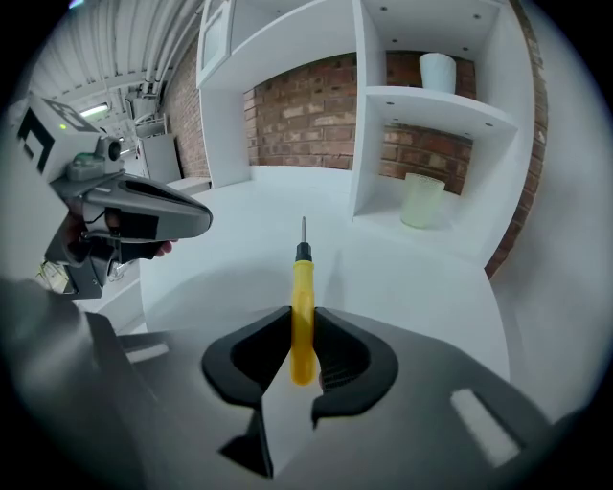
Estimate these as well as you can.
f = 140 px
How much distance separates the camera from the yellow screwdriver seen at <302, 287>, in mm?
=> 117 mm
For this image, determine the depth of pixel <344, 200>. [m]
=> 0.433 m
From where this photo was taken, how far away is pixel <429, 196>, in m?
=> 0.211 m
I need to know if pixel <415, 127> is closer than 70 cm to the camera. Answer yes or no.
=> yes
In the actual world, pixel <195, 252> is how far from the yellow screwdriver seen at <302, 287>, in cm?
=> 21.4 cm
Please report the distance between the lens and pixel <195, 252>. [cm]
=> 21.7 cm
